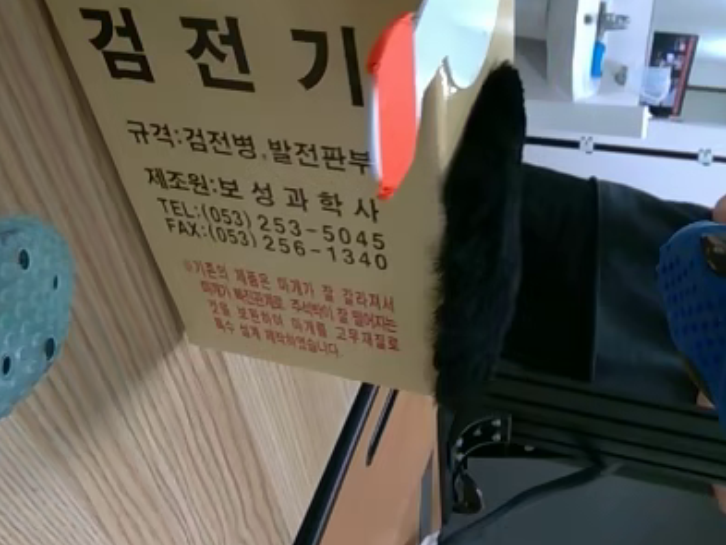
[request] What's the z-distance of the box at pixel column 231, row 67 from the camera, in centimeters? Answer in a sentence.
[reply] In this image, the depth of the box at pixel column 231, row 67 is roughly 17.1 cm.
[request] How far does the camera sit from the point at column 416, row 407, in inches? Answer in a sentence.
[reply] The range from the camera to the point at column 416, row 407 is 25.8 in.
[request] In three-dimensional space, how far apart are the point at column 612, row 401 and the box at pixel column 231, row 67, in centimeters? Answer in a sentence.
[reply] As the crow flies, the point at column 612, row 401 to the box at pixel column 231, row 67 is 73.6 cm.
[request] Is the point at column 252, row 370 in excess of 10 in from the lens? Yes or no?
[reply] Yes.
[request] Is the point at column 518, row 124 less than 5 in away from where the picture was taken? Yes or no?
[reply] No.
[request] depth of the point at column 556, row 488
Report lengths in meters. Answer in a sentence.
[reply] Seen from the camera, the point at column 556, row 488 lies at a depth of 0.837 m.
